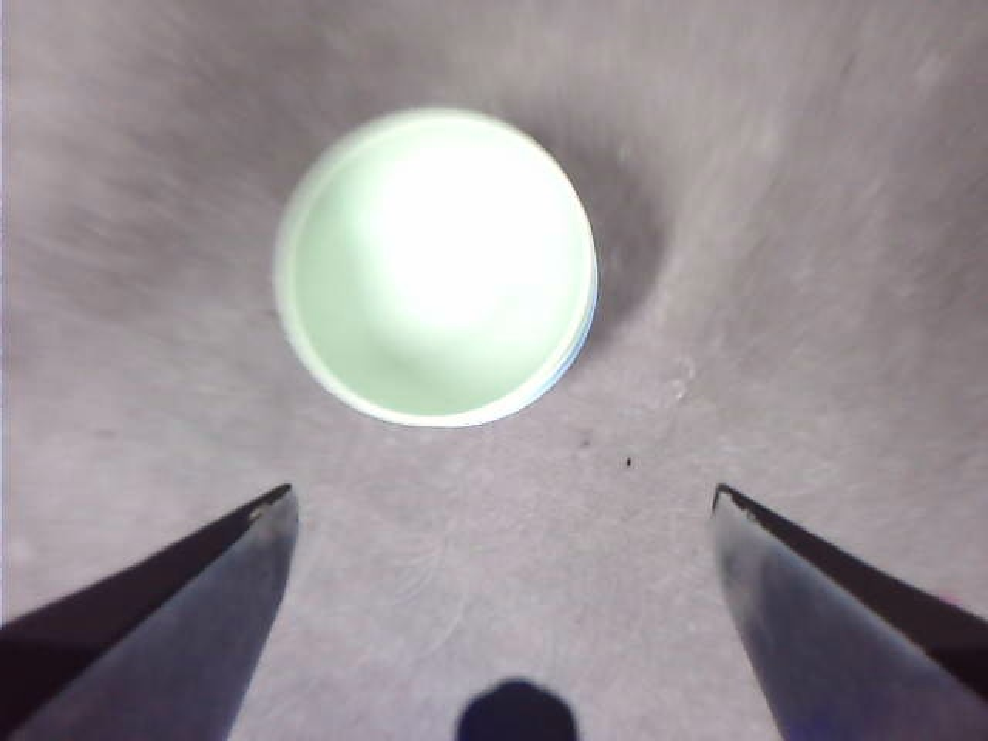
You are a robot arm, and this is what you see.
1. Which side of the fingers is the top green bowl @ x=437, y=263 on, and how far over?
left by 34 millimetres
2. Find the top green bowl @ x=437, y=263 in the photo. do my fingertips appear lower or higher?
lower
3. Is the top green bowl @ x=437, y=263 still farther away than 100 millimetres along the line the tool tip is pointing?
yes
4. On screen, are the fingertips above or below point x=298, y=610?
above
